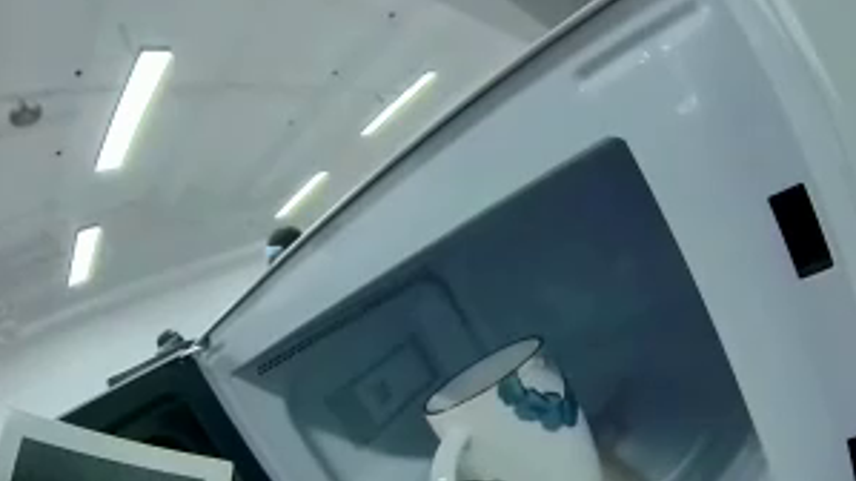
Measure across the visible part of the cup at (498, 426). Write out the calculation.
Physical size ≈ 7.9 cm
Endpoints: (430, 426), (588, 426)
Size in pixels = 588 - 430 = 158 px
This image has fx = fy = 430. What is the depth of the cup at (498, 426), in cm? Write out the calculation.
Distance from the camera = focal length * physical size / size in pixels = 430 * 7.9 / 158 = 21.5 cm
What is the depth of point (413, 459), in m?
0.375
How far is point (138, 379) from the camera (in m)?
0.223
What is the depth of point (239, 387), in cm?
26.7
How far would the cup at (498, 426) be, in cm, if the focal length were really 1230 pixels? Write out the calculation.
Distance from the camera = focal length * physical size / size in pixels = 1230 * 7.9 / 158 = 61.5 cm
